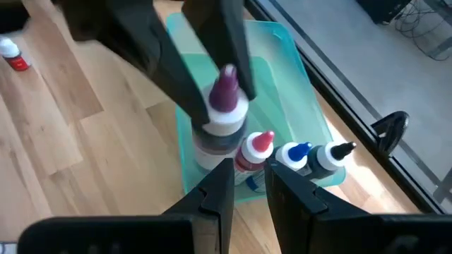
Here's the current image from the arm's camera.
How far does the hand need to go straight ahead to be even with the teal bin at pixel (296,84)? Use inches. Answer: 11.9
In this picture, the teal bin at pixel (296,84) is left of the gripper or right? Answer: right
